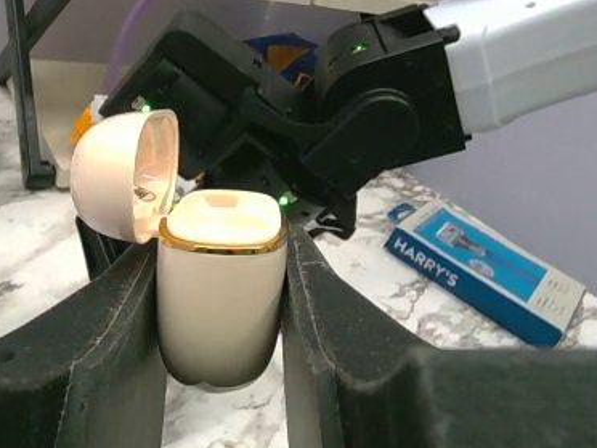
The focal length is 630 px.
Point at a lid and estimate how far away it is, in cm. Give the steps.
Location: (127, 156)
Edges: (125, 114), (125, 240)
Span in pixels = 240 − 114 = 126 px
Real span ≈ 2.3 cm
Distance = focal length × real span / span in pixels = 630 × 2.3 / 126 = 11.5 cm
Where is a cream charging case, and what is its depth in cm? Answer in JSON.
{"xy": [220, 236], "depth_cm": 10.4}
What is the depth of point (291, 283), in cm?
10.4
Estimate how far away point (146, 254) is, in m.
0.116
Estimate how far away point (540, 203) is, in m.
0.803
